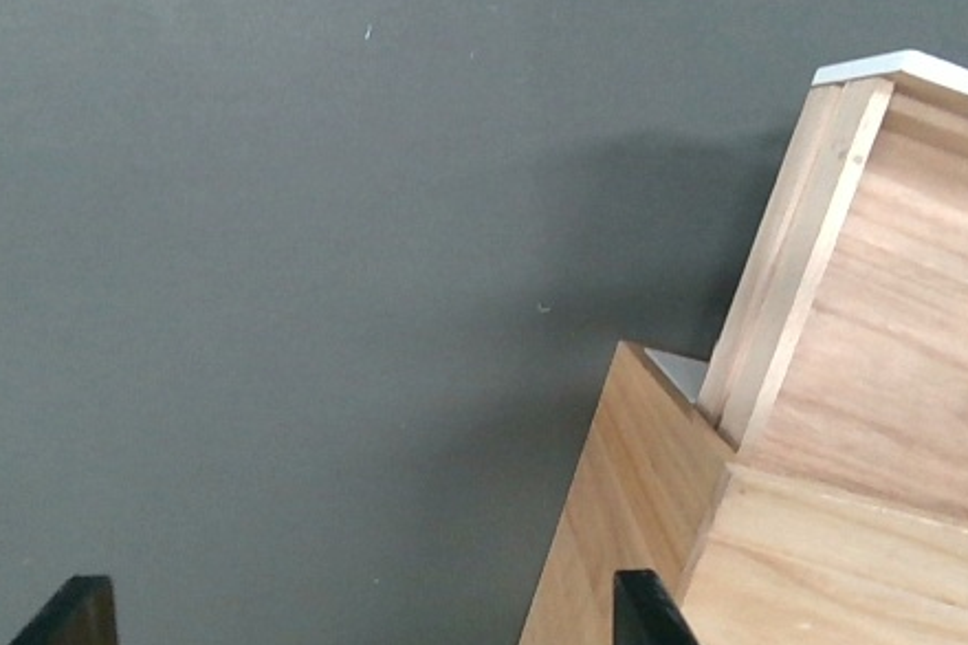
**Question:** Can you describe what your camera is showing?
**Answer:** I see a light wooden structure with white-edged parts on the right, against a plain dark grey surface, with the two dark tips of my gripper at the bottom edge.

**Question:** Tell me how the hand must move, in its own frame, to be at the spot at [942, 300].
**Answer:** right: 27.8 centimeters, up: 4.1 centimeters, forward: 27.8 centimeters

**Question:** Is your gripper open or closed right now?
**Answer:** My gripper is open, with its two dark fingers well apart.

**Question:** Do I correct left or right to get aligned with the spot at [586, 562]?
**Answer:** right

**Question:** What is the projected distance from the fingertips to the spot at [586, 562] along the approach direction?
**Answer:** ~33.6 centimeters

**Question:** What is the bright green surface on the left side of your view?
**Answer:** That surface is dark grey, not bright green.

